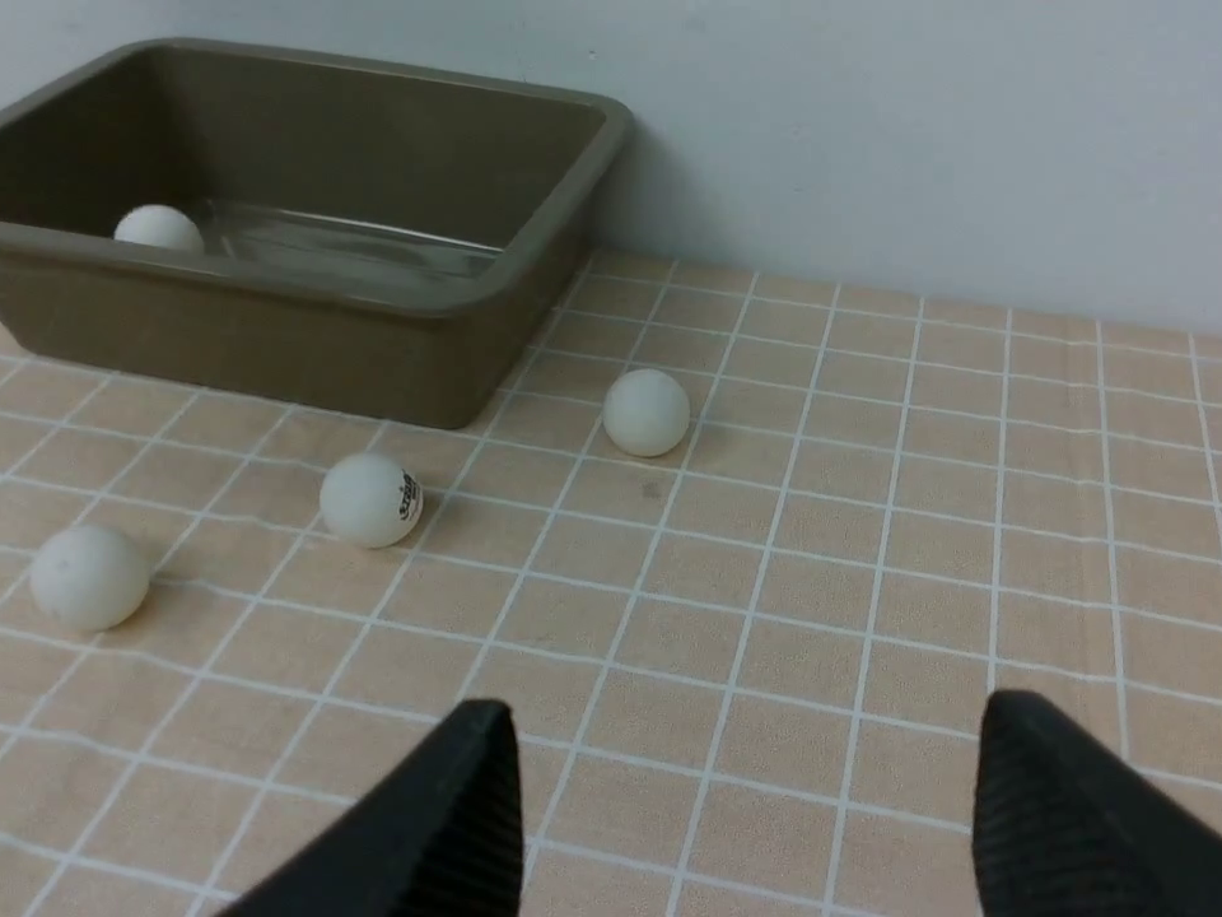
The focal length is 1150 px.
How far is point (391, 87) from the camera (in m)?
0.633
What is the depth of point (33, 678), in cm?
42.7
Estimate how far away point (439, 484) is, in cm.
51.6
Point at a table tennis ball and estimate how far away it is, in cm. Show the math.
Pixel: (368, 488)
Endpoints: (334, 466), (404, 537)
Apparent size = sqrt((404 - 334)^2 + (537 - 466)^2) = 100 px
Real size: about 3.9 cm
Distance = focal length * real size / apparent size = 1150 * 3.9 / 100 = 44.9 cm
